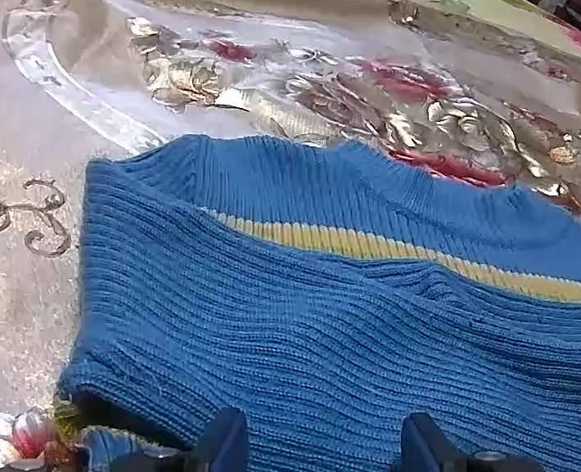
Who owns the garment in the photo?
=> Can't tell from the photo
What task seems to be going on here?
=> Apparently folding a garment
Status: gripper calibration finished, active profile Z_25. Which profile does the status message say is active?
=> The active profile is Z_25.
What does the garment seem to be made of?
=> Ribbed knit fabric
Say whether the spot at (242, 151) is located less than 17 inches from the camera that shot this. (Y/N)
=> Y
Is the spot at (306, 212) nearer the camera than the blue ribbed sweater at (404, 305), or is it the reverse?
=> the blue ribbed sweater at (404, 305)
